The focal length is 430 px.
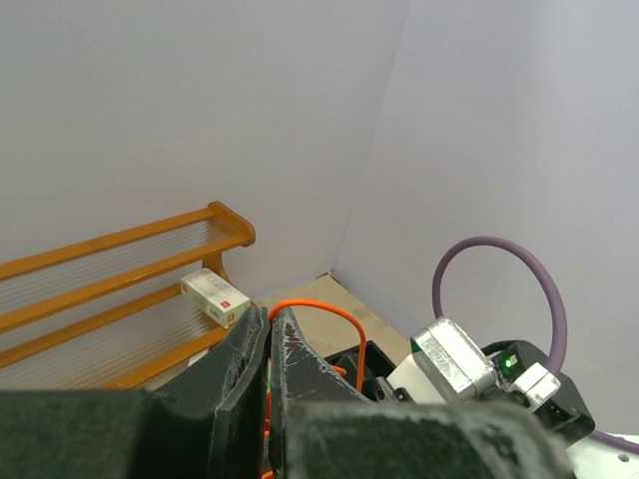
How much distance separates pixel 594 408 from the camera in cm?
74.5

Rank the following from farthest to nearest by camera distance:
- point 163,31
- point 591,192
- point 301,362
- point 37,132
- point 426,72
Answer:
point 426,72
point 591,192
point 163,31
point 37,132
point 301,362

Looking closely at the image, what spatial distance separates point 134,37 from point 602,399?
0.90 metres

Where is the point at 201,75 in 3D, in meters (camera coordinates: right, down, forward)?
(-0.170, -0.235, 0.606)

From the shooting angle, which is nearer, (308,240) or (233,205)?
(233,205)

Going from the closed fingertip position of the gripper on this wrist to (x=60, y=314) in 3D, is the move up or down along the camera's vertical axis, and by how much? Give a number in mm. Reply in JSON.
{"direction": "down", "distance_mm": 81}

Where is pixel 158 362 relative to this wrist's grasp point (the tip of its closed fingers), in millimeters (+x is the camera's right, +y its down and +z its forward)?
(-205, 143, 427)

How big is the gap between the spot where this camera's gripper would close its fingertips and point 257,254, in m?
0.76

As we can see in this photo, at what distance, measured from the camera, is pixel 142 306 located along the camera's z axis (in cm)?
65.9

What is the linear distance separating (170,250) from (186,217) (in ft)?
0.21

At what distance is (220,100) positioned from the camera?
651 mm

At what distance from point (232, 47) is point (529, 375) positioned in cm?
56.6

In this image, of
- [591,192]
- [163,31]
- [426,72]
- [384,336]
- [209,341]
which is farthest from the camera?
[384,336]

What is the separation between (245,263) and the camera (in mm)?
890

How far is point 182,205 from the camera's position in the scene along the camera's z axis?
70.2cm

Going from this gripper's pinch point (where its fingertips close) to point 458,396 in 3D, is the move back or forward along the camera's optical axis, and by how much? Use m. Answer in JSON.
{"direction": "forward", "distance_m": 0.072}

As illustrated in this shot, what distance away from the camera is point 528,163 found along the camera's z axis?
2.449ft

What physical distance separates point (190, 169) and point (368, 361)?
1.572 ft

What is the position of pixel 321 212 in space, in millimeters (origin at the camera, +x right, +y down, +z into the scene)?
(4, -62, 981)

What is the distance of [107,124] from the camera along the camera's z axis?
55.0cm

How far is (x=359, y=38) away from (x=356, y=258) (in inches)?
20.06

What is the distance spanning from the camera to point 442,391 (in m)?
0.24

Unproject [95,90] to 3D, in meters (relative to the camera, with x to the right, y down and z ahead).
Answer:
(-0.281, -0.187, 0.519)

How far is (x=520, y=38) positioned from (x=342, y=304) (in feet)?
2.09

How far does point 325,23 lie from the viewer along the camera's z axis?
28.08 inches

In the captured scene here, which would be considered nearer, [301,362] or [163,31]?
[301,362]
